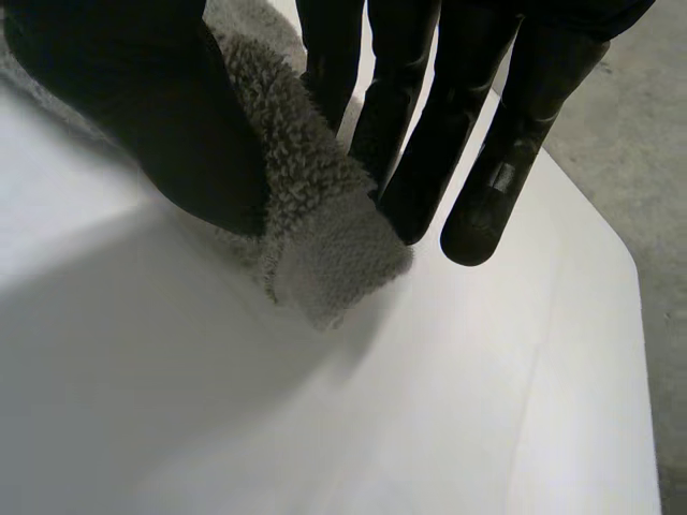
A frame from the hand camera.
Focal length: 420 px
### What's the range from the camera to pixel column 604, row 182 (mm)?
About 561 mm.

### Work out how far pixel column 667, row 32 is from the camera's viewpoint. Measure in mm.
About 470 mm.

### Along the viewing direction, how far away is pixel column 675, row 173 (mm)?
About 518 mm.

